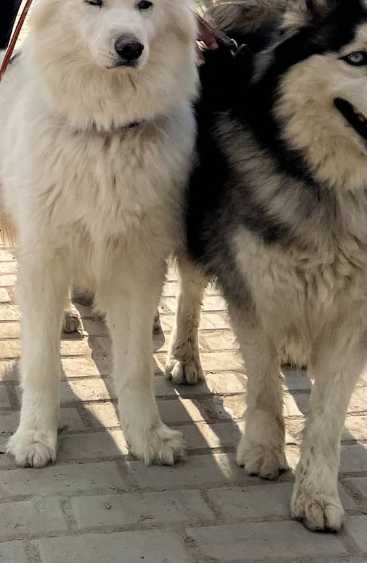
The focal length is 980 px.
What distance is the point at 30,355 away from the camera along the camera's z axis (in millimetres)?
3510

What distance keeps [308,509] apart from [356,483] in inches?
14.3

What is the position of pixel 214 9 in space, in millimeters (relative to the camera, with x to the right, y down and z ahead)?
(121, -1051, 3806)

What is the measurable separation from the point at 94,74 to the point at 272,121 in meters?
0.60

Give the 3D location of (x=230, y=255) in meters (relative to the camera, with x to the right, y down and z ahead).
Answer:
(0.16, -0.09, 3.45)

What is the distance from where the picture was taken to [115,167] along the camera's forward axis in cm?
326

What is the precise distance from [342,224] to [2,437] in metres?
1.46

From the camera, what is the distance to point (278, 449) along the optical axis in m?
3.51

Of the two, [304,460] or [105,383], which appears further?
[105,383]

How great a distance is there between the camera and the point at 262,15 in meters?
3.74

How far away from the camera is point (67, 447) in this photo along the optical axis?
11.8ft

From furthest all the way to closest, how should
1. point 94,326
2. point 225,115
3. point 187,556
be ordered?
1. point 94,326
2. point 225,115
3. point 187,556

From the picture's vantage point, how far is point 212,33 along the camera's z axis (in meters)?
3.70

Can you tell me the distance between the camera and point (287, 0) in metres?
3.27

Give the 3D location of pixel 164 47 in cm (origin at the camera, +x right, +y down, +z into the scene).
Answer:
(-6, -75, 318)

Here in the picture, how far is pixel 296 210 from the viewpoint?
129 inches

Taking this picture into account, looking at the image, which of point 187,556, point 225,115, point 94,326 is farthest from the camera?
point 94,326

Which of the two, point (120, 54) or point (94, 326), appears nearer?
point (120, 54)

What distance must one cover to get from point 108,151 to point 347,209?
82 cm

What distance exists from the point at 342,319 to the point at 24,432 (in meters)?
1.19

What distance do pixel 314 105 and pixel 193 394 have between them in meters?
1.46

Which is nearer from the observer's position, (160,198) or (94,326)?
(160,198)

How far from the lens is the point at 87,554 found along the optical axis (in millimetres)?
2940
